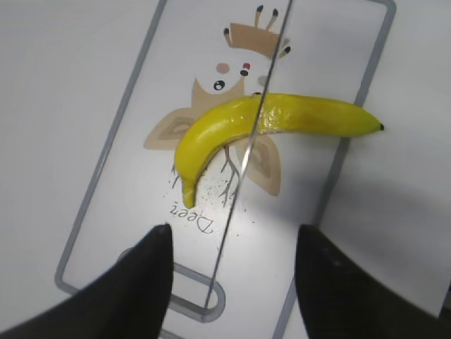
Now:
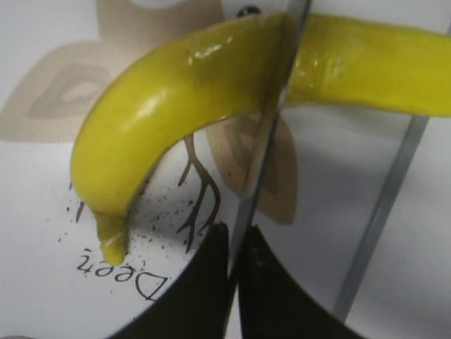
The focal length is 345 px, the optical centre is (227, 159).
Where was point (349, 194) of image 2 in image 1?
[307, 181]
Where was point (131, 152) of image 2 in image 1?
[200, 147]
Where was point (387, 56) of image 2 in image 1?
[308, 109]
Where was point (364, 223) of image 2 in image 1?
[316, 197]
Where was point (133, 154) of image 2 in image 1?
[201, 148]
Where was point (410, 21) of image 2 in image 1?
[333, 97]
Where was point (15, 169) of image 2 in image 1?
[150, 162]
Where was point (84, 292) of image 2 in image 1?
[172, 225]
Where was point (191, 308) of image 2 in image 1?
on the gripper
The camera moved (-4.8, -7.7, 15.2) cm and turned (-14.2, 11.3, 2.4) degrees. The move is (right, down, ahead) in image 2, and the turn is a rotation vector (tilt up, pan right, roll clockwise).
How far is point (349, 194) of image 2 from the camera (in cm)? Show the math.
Match in image 1: (307, 181)
Lens distortion: small
With the camera's turn undone = (307, 181) rotated by (14.2, -11.3, -2.4) degrees = (237, 93)
Disparity in x = 237 - 349 = -112 px
Pixels from centre = 237 - 227 = 10 px
Depth = (focal length * move right - pixels from centre * move ahead) / disparity = (345 * (-4.8) - 10 * 15.2) / (-112) = (-1656 - 152) / (-112) = -1808 / (-112) = 16.1 cm
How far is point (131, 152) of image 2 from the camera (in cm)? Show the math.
Match in image 1: (200, 147)
Lens distortion: small
With the camera's turn undone = (200, 147) rotated by (14.2, -11.3, -2.4) degrees = (124, 59)
Disparity in y = 59 - 152 = -93 px
Pixels from centre = 59 - 159 = -100 px
Depth = (focal length * move down - pixels from centre * move ahead) / disparity = (345 * (-7.7) - (-100) * 15.2) / (-93) = (-2656.5 - (-1520)) / (-93) = -1136.5 / (-93) = 12.2 cm
